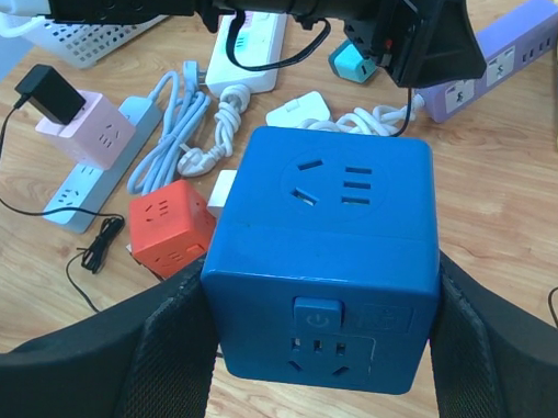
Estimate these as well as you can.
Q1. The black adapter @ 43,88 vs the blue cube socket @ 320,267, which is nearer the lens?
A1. blue cube socket

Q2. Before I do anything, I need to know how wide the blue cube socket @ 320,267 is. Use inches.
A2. 2.2

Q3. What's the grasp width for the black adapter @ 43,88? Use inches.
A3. 1.4

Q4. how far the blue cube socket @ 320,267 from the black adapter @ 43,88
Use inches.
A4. 17.6

